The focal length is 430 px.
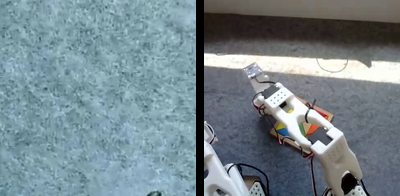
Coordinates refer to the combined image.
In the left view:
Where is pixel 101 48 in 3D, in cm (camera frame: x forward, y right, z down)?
(16.8, 0.1, -1.9)

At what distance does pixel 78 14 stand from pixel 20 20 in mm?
22

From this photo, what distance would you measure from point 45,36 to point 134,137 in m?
0.05

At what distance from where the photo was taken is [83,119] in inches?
6.45

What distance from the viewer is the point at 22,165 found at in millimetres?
162

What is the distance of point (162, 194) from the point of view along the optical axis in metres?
0.16

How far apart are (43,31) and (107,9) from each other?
26 mm

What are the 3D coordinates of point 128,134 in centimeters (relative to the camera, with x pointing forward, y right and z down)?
(16.2, 1.1, 1.3)

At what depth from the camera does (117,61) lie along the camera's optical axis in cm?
16.6

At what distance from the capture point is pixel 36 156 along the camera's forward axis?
0.16 metres

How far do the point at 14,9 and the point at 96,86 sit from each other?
0.143ft

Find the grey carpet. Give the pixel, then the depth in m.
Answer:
[86, 33], 0.169 m

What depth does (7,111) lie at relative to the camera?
0.545 ft

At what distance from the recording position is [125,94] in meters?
0.16

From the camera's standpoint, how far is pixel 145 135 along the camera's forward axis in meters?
0.16
